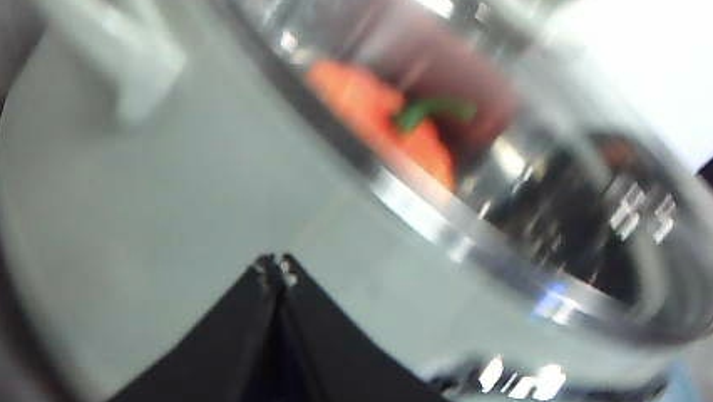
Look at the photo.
Would a line sliding down from the top of the photo reach the orange pumpkin at (369, 103) before the steamer at (144, 208)?
yes
If the robot turned its wrist camera as little as possible so that the steamer at (144, 208) ended up dead centre, would it turn right or left?
left
If someone said the steamer at (144, 208) is nearer the camera than the orange pumpkin at (369, 103), would they be right or wrong?
right
With a depth crop keeping only points closer than some threshold, which of the steamer at (144, 208) or the orange pumpkin at (369, 103) could be kept while the other is removed?
the steamer
